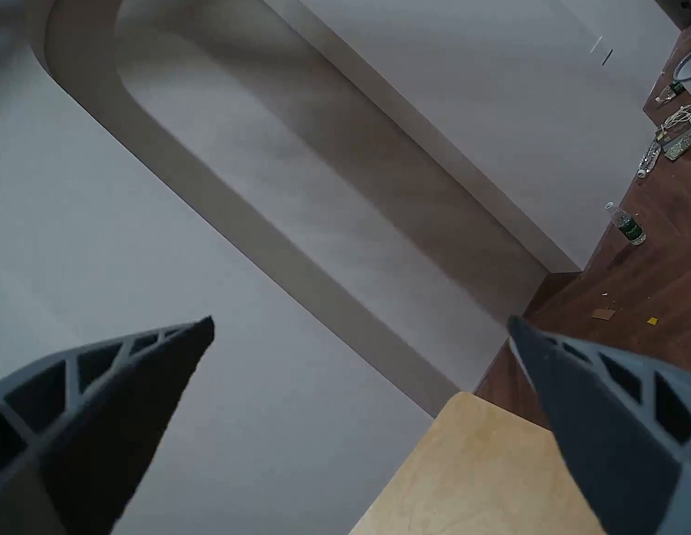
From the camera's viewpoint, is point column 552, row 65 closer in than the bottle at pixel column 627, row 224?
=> nope
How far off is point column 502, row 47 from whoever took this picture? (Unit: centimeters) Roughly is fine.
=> 167 centimeters
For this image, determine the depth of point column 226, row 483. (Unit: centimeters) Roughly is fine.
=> 150 centimeters
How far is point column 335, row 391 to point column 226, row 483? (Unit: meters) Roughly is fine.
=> 0.50 meters
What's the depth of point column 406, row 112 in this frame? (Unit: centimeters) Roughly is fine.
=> 161 centimeters
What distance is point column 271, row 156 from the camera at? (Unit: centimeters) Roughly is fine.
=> 160 centimeters
